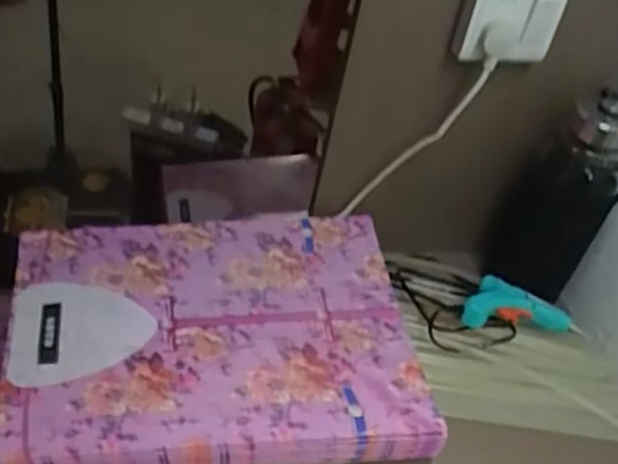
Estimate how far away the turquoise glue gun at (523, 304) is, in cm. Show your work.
Opposite edges: (461, 314), (571, 320)
Physical size ≈ 11.9 cm
Size in the image = √((571 - 461)² + (320 - 314)²) = 110 px
Focal length ≈ 700 px
Depth = focal length · physical size / size in the image = 700 · 11.9 / 110 = 75.7 cm
